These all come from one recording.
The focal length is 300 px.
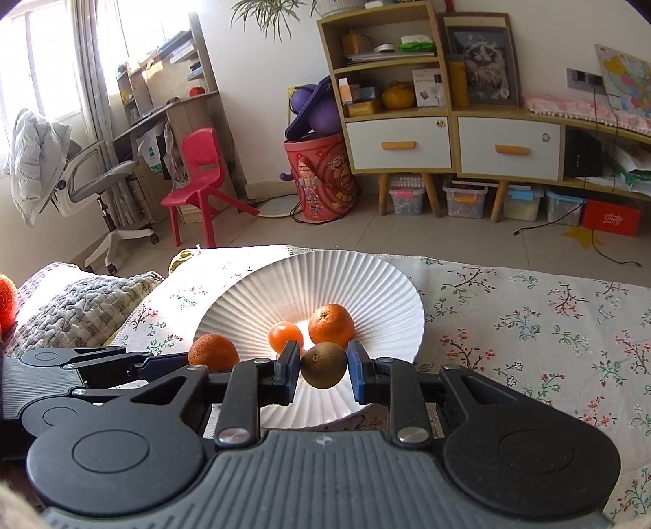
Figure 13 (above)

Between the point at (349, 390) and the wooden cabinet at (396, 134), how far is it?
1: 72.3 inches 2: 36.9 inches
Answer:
2
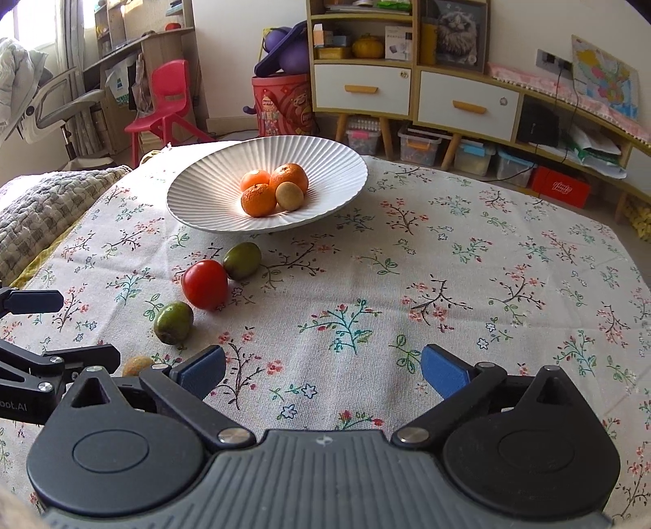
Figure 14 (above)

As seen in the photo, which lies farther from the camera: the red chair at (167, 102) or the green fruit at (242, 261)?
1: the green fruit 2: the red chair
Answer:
2
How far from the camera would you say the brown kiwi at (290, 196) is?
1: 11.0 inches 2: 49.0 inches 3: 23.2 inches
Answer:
1
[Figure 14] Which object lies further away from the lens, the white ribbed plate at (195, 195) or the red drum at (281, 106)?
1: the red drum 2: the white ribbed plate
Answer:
1
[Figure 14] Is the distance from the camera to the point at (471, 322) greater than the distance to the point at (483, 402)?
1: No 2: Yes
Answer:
2
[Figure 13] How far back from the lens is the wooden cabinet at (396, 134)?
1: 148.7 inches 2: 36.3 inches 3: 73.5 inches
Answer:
2
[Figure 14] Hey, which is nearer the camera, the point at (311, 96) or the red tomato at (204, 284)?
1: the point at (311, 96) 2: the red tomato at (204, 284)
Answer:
2
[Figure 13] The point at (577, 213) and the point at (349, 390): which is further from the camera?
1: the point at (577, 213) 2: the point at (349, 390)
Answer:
1
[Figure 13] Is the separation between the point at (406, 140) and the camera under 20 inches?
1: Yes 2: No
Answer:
2
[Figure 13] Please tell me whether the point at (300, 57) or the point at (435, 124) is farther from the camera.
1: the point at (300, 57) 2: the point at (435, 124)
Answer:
1
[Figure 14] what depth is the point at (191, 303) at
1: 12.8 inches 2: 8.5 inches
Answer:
2
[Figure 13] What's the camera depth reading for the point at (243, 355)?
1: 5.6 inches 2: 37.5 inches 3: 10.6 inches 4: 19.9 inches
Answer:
3
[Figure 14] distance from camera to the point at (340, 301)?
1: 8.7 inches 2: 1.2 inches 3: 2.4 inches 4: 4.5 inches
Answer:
1
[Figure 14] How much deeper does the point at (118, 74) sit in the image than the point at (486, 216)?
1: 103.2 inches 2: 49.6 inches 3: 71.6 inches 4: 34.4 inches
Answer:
4
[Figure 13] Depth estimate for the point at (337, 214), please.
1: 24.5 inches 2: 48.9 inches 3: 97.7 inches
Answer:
2
